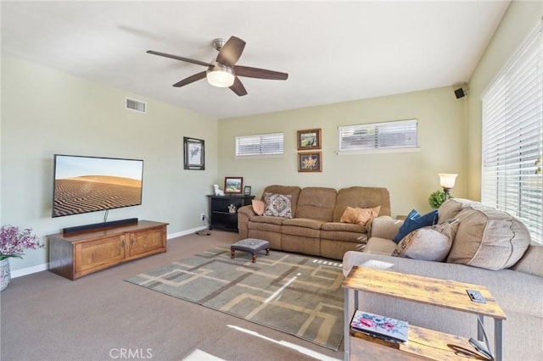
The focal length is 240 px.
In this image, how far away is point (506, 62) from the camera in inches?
79.9

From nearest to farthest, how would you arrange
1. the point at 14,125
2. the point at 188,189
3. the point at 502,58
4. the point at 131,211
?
the point at 502,58 < the point at 14,125 < the point at 131,211 < the point at 188,189

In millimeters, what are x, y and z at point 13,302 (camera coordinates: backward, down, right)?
(-2285, 1156, -2452)

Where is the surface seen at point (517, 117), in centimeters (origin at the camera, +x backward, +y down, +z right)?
(-193, -51, 197)

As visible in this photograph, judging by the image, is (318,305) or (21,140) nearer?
(318,305)

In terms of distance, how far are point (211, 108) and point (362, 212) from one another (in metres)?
3.49

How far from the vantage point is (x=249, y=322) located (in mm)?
2014

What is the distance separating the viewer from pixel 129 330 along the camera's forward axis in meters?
1.90

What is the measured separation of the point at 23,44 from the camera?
2.56m

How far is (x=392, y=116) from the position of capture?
4.11 m

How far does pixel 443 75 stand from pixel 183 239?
5006mm

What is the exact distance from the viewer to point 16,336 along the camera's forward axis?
1797mm

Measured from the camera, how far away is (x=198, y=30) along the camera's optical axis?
2.28 metres

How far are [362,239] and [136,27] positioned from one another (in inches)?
141

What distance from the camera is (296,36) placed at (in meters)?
2.39

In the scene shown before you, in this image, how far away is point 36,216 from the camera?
3031 mm

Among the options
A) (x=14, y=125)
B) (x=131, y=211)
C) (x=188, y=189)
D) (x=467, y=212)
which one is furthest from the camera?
(x=188, y=189)

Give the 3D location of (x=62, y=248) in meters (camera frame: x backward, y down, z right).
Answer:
(-2.90, 0.82, -2.52)

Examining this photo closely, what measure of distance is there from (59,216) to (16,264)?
684 millimetres

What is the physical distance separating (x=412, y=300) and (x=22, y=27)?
380 centimetres

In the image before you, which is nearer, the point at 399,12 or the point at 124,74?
the point at 399,12

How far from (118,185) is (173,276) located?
5.73ft

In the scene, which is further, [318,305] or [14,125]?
[14,125]
